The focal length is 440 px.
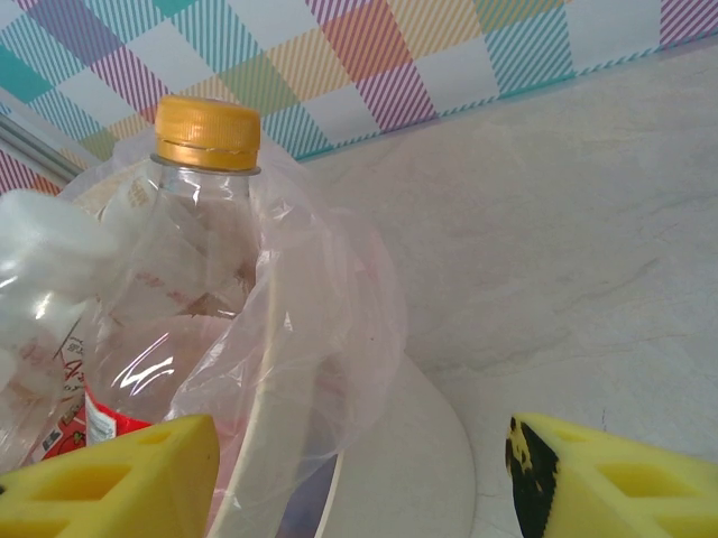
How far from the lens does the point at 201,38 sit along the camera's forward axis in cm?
57.0

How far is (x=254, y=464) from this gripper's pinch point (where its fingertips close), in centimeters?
3.8

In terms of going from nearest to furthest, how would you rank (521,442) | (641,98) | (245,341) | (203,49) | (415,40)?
(521,442), (245,341), (641,98), (415,40), (203,49)

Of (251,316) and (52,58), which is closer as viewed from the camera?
(251,316)

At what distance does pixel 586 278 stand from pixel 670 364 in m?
0.10

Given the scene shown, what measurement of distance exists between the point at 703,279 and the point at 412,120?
0.41 meters

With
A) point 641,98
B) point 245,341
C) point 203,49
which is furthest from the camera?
point 203,49

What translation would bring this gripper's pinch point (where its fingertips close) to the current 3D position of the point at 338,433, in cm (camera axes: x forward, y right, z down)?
(4.6, -0.6, 1.6)

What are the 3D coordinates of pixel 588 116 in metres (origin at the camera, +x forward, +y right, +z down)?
(0.481, 0.258, -0.170)

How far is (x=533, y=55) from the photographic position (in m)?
0.52

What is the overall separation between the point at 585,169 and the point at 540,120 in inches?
3.77

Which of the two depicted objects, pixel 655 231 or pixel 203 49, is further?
pixel 203 49

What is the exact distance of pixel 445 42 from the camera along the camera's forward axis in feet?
1.73

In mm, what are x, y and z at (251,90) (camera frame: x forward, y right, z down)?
(630, -146, -259)

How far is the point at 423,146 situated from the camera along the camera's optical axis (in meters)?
0.58

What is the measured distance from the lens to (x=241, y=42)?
56.6cm

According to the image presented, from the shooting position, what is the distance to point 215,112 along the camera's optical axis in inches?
4.98

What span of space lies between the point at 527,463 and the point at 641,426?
0.31 meters

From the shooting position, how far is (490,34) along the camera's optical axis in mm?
511

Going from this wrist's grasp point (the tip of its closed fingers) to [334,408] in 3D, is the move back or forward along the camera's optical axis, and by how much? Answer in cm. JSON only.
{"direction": "forward", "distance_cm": 4.5}

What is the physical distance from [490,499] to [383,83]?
50.1 cm

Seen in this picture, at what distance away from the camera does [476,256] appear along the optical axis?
463mm

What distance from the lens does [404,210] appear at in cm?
54.4

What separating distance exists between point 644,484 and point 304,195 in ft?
0.40

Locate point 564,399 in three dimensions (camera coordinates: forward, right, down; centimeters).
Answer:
(35.6, 17.2, 10.5)

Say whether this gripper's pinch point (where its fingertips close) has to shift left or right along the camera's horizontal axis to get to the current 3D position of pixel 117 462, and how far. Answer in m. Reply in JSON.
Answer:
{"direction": "left", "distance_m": 0.039}

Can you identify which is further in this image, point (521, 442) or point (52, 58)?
point (52, 58)
